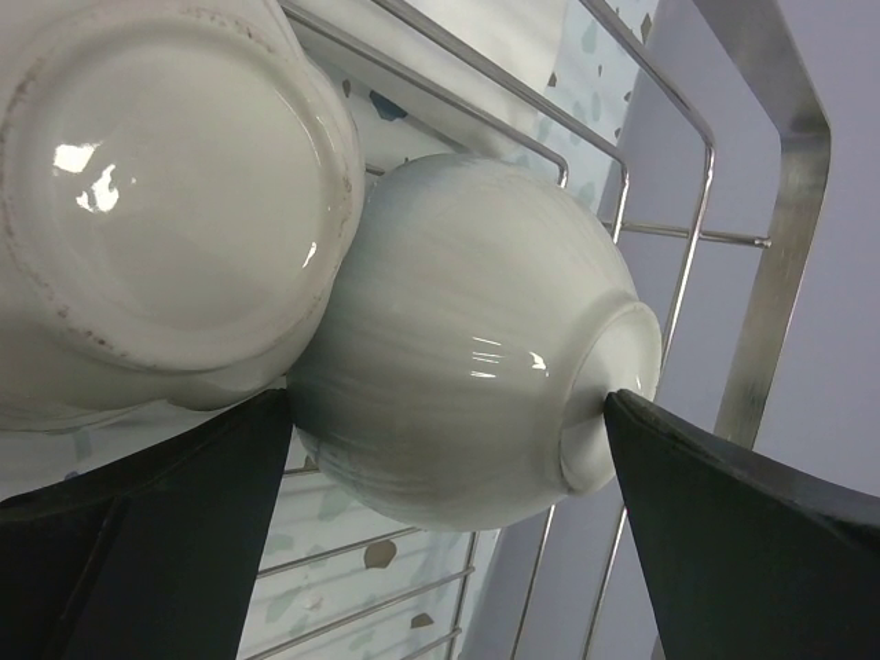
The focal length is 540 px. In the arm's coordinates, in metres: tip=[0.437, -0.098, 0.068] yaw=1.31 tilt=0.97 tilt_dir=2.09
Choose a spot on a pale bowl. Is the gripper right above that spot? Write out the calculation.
Pale bowl: at (454, 344)
Spot straight below the gripper: (445, 403)
Gap right in the image ≈ -0.018 m
Gap up in the image ≈ 0.024 m
Image right, in the arm's axes = (cos(yaw), sin(yaw)) = (cos(1.31), sin(1.31)) = (0.258, 0.966)
Image up, in the arm's axes = (-sin(yaw), cos(yaw)) = (-0.966, 0.258)
Move = gap right × image right + gap up × image up = -0.018 × (0.258, 0.966) + 0.024 × (-0.966, 0.258) = (-0.028, -0.011) m
Target = tip + move = (0.437, -0.098) + (-0.028, -0.011) = (0.409, -0.109) m
Distance to move = √((-0.028)² + (-0.011)²) = 0.030 m
Lined up (within 0.02 m)? 0.030 ≥ 0.02, so no
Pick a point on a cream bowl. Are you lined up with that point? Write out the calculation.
Cream bowl: at (151, 206)
Spot straight below the gripper: (445, 403)
Gap right in the image ≈ -0.073 m
Gap up in the image ≈ 0.054 m
Image right, in the arm's axes = (cos(yaw), sin(yaw)) = (cos(1.31), sin(1.31)) = (0.258, 0.966)
Image up, in the arm's axes = (-sin(yaw), cos(yaw)) = (-0.966, 0.258)
Move = gap right × image right + gap up × image up = -0.073 × (0.258, 0.966) + 0.054 × (-0.966, 0.258) = (-0.071, -0.057) m
Target = tip + move = (0.437, -0.098) + (-0.071, -0.057) = (0.366, -0.155) m
Distance to move = √((-0.071)² + (-0.057)²) = 0.091 m
Lined up (within 0.02 m)? 0.091 ≥ 0.02, so no
